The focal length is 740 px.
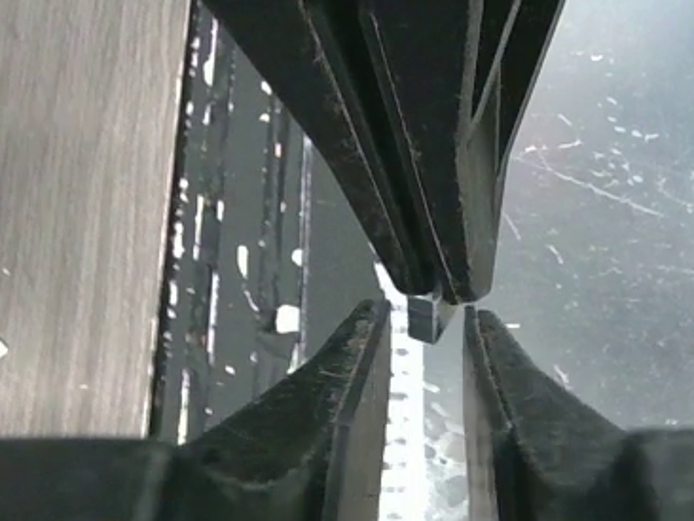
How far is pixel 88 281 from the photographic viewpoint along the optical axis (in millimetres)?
312

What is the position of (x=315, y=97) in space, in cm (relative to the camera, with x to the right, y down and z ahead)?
(-0.5, -2.5, 11.5)

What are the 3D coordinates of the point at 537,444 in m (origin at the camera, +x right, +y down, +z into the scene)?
(0.020, 0.019, 0.077)

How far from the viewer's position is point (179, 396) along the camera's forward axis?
319mm

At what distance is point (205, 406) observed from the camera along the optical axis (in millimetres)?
323

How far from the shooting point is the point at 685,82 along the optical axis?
54.1 cm

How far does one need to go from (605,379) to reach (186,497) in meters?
0.431

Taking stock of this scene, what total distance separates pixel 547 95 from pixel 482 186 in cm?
35.8

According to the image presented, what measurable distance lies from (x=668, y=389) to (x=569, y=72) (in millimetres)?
216

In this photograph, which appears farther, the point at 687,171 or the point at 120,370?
the point at 687,171

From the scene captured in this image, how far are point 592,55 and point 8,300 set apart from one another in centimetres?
38.7

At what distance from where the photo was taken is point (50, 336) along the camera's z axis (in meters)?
0.301

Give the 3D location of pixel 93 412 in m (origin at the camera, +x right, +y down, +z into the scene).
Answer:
(-0.097, 0.058, 0.302)

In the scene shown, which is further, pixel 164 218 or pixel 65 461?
pixel 164 218

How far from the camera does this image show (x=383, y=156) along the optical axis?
124 millimetres

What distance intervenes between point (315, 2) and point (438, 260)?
52mm

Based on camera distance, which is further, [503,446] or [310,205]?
[310,205]

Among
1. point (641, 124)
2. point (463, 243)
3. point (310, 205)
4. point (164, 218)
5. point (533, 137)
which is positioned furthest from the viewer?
point (641, 124)

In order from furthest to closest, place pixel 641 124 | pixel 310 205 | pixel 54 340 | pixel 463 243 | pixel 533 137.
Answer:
pixel 641 124
pixel 533 137
pixel 310 205
pixel 54 340
pixel 463 243

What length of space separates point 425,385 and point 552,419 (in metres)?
0.291

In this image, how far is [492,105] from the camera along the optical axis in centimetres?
13.2

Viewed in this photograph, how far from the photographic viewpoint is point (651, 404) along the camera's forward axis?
0.447 m

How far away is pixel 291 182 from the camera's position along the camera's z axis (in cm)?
36.4
